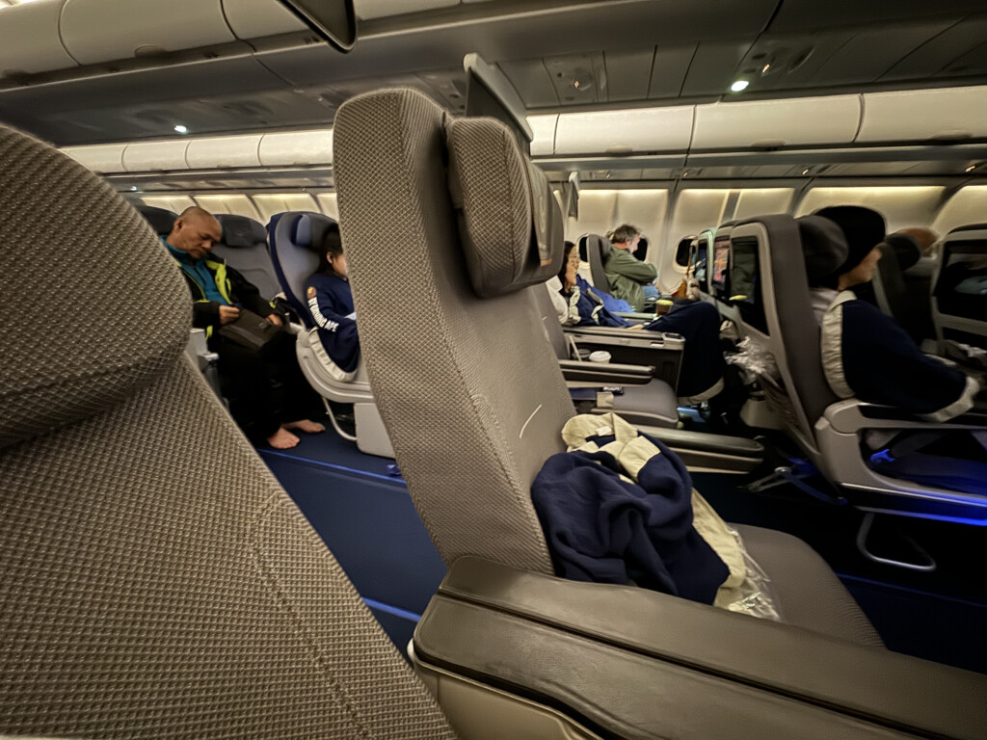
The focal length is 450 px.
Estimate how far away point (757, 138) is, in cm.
332.1
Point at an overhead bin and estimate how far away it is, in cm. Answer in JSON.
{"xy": [777, 122], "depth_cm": 324.9}
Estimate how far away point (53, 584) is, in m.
0.325
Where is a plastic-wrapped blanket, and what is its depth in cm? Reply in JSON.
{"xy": [641, 520], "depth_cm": 64.9}
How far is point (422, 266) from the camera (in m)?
0.576
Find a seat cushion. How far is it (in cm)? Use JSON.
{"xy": [809, 586], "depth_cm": 74.0}
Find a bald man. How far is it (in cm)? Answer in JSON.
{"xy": [235, 358], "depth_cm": 201.3}
